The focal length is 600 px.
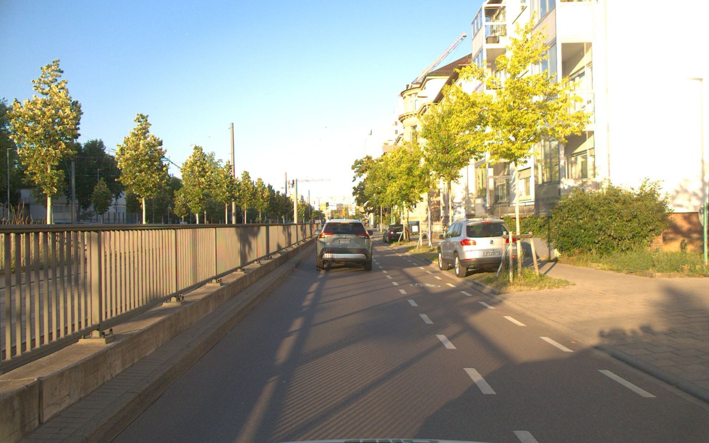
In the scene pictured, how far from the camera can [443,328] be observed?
29.5 ft

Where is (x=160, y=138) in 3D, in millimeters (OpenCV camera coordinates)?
(-9592, -3637, 28542)

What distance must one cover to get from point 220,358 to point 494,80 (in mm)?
10900

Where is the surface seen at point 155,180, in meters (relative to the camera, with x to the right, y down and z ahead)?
(-9.50, -1.66, 27.68)

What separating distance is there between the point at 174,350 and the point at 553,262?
15679 mm

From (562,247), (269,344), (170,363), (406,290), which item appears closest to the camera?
(170,363)

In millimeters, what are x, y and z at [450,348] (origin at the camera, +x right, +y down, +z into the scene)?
(1130, 1558, 7478)

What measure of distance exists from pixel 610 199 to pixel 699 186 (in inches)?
178

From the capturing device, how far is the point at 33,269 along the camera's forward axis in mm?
4203

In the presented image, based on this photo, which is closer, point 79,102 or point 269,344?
point 269,344

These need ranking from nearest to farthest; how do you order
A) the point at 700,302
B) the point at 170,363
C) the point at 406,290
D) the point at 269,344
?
the point at 170,363, the point at 269,344, the point at 700,302, the point at 406,290

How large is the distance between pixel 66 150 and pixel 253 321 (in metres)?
12.3

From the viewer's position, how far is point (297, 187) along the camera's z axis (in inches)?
1130

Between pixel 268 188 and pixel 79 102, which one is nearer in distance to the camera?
pixel 79 102

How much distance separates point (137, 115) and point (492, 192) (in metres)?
22.4

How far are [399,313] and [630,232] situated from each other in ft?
33.7

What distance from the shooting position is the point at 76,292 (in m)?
4.91

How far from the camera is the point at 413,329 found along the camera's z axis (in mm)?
8852

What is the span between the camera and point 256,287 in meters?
12.9

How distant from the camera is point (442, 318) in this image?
9.88m

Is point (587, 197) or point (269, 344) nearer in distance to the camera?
point (269, 344)

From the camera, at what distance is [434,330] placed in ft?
28.6

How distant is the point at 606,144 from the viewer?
67.6ft
